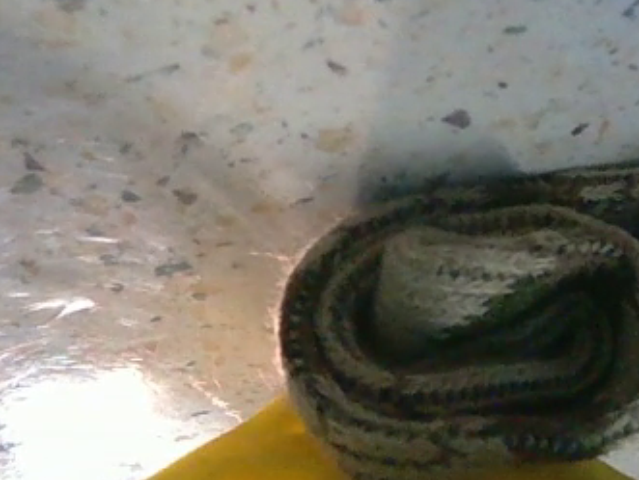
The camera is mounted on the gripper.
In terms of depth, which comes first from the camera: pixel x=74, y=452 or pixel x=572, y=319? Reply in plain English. Of the two, pixel x=74, y=452 and pixel x=572, y=319, the one nearest the camera is pixel x=572, y=319.
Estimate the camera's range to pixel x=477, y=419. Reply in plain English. The camera sees pixel x=477, y=419 at a depth of 0.074m.
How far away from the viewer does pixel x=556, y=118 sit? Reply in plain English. Seen from the camera, pixel x=556, y=118 lies at a depth of 0.071m.
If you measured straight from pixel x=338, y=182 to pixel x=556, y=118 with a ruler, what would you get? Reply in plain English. The direct distance between pixel x=338, y=182 and pixel x=556, y=118 works out to 0.022m.
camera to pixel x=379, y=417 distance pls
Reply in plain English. In camera coordinates, pixel x=379, y=417 has a depth of 0.073m.
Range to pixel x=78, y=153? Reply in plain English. From the viewpoint of this photo, pixel x=78, y=153 is 0.065m away.
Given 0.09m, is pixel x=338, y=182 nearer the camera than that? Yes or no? yes
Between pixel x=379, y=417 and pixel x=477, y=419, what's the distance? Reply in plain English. In the real scene, pixel x=379, y=417 and pixel x=477, y=419 are separated by 0.010m, point to point.
